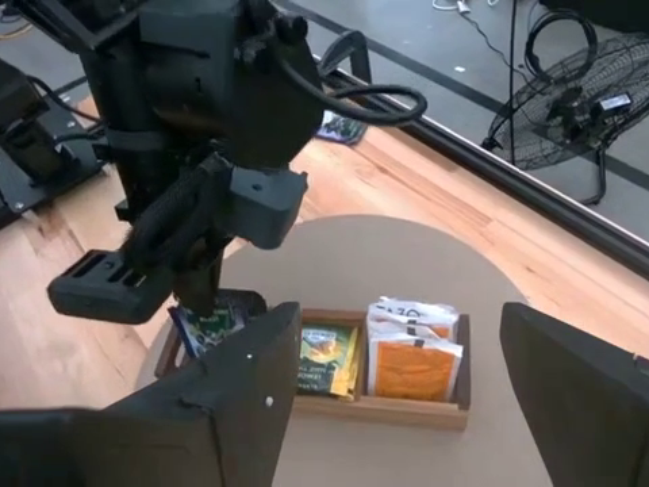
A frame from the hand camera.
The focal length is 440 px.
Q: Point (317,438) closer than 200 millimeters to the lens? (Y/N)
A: N
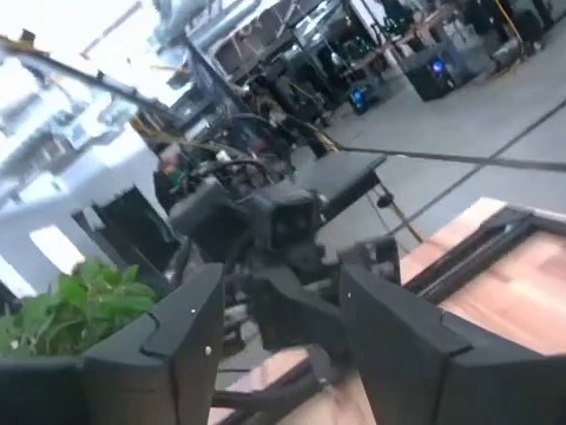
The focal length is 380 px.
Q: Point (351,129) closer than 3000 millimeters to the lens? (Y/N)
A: N
